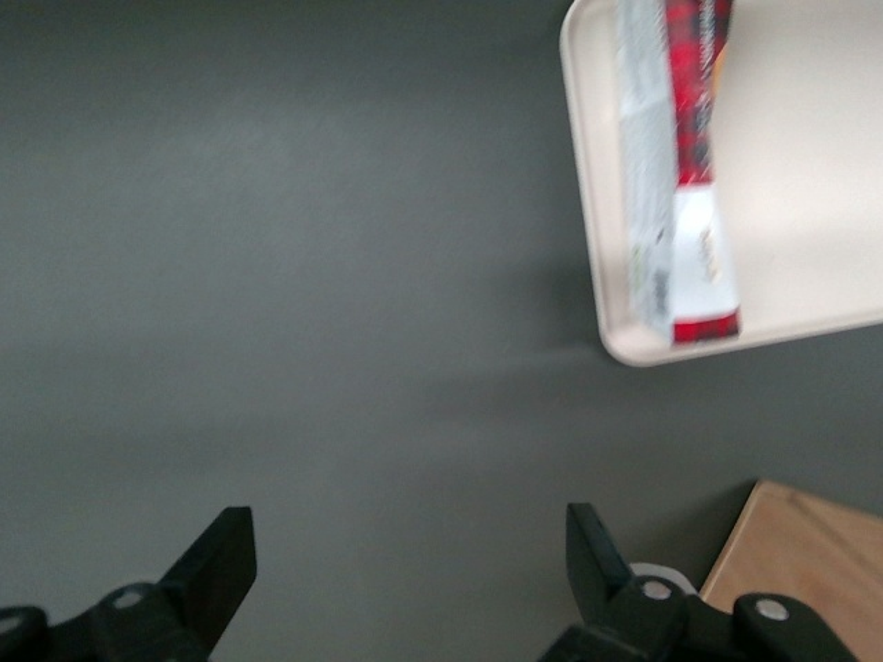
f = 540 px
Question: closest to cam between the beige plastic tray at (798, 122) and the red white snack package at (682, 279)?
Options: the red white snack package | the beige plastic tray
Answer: the red white snack package

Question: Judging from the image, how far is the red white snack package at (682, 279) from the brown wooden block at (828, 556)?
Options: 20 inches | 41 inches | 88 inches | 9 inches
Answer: 9 inches

